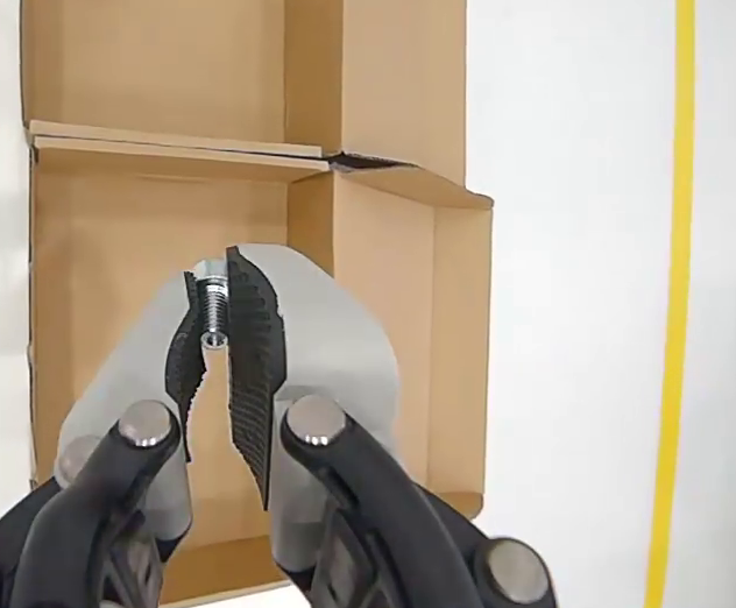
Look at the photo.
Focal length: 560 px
Looking at the surface at x=346, y=97 and the surface at x=579, y=156, the camera sits closer to the surface at x=346, y=97.
Seen from the camera, the surface at x=566, y=306 lies at a depth of 167 cm.
The surface at x=702, y=285 sits 197 cm from the camera.
The surface at x=320, y=146 sits 44 cm from the camera.
In this image, the depth of the surface at x=671, y=252 is roughly 188 cm.
The surface at x=231, y=145 appears at a camera distance of 38 cm.
